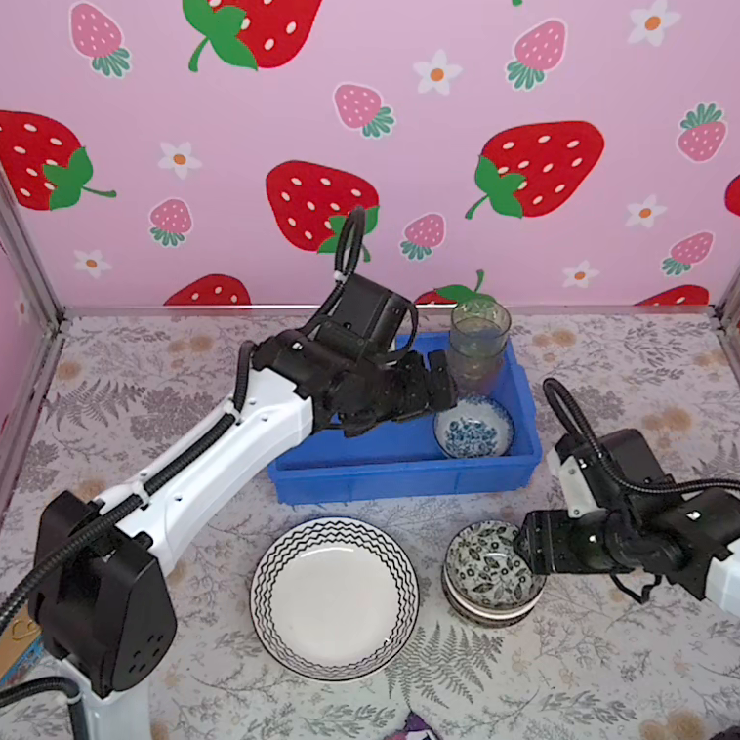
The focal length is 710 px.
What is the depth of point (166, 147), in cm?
104.2
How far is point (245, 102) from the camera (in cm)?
98.1
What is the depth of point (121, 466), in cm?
104.8
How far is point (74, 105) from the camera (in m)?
0.989
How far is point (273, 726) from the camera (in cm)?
81.9
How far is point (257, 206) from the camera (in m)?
1.122
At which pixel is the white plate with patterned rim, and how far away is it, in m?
(332, 597), 0.890 m
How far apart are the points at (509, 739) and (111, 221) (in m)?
0.919
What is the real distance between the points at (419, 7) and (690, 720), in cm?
91.5
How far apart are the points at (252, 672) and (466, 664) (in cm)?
25.9
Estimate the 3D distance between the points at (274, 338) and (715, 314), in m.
0.971
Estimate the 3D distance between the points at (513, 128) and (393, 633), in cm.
71.0
